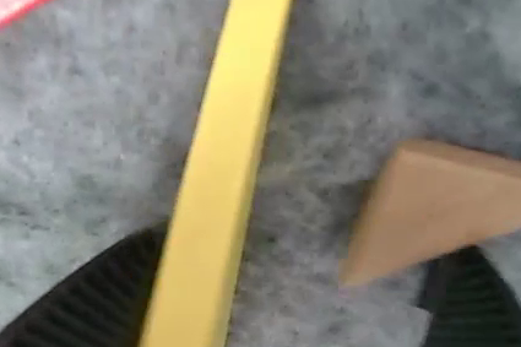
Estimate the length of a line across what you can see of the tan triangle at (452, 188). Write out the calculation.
Real size ≈ 2.0 cm
Edges: (436, 141), (471, 244)
Apparent size = √((471 - 436)² + (244 - 141)²) = 109 px
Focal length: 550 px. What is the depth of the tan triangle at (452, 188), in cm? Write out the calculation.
Depth = focal length · real size / apparent size = 550 · 2.0 / 109 = 10.1 cm
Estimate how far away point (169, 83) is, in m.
0.098
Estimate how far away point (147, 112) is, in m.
0.101
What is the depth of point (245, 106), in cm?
8.1
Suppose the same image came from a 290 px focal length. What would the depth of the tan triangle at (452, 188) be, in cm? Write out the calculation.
Depth = focal length · real size / apparent size = 290 · 2.0 / 109 = 5.3 cm
